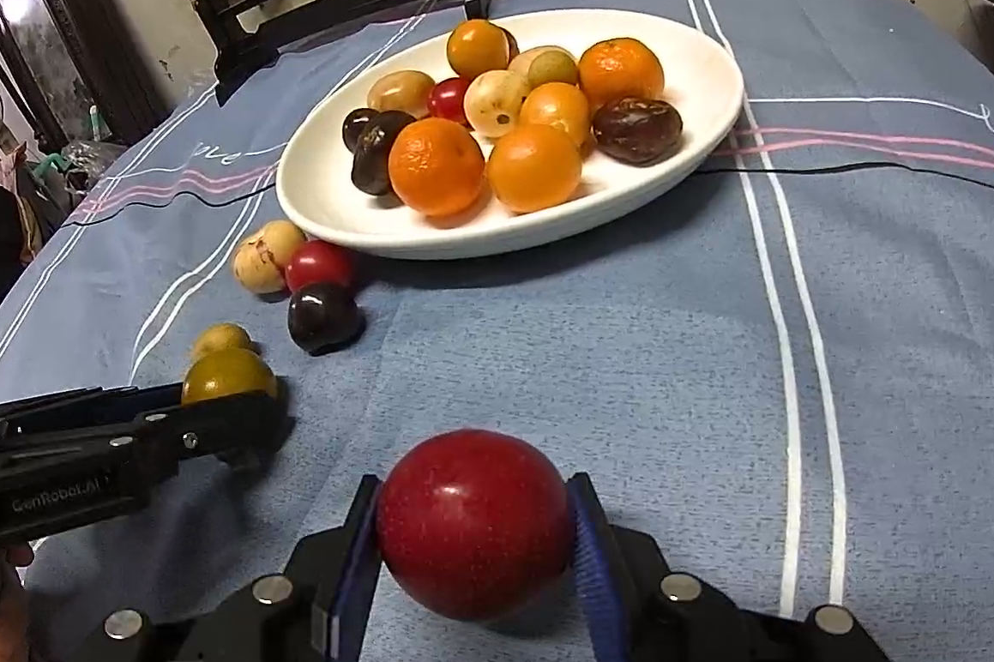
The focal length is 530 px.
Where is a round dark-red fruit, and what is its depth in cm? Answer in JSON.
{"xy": [473, 520], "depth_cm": 9.3}
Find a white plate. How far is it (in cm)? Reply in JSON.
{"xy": [316, 191], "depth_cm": 26.8}
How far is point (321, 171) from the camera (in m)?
0.284
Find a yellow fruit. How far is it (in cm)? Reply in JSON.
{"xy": [220, 373], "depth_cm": 17.8}
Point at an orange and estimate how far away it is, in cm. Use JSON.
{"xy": [435, 157], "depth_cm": 21.0}
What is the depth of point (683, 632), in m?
0.065
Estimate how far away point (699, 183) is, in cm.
21.0
